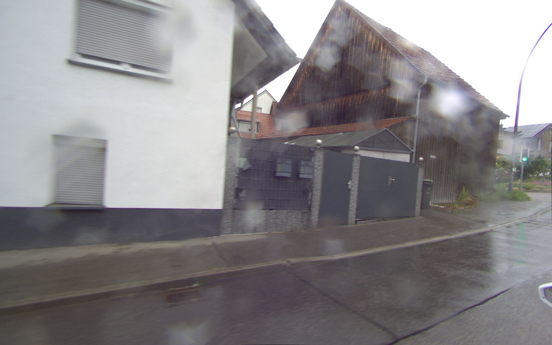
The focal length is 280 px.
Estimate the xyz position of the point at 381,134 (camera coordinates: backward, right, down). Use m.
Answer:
(-8.32, 3.03, -1.14)

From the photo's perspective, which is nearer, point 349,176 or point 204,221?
point 204,221

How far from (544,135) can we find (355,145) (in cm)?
6781

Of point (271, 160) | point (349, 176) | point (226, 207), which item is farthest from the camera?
point (349, 176)

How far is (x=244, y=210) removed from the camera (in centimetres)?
595

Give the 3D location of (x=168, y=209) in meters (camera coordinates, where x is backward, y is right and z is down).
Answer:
(-5.12, -1.98, 0.61)

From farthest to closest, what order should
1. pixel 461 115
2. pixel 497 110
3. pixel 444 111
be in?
pixel 497 110 → pixel 461 115 → pixel 444 111

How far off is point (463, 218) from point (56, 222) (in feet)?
34.2

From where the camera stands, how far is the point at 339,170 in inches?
285

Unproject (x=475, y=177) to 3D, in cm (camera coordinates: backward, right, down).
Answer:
(-1534, 1069, 14)

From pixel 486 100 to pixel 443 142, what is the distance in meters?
6.57

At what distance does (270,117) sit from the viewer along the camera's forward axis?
3560 cm

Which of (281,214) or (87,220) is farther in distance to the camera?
(281,214)

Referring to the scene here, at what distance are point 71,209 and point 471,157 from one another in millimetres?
16935

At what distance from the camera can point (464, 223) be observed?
322 inches

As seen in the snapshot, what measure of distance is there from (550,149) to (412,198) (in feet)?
221

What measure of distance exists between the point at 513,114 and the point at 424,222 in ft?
43.0

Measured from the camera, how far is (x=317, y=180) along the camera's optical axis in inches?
269

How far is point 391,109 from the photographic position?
1200 cm

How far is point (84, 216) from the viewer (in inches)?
183

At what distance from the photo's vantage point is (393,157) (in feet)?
28.4

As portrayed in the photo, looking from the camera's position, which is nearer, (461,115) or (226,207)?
(226,207)

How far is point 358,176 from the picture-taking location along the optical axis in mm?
7665
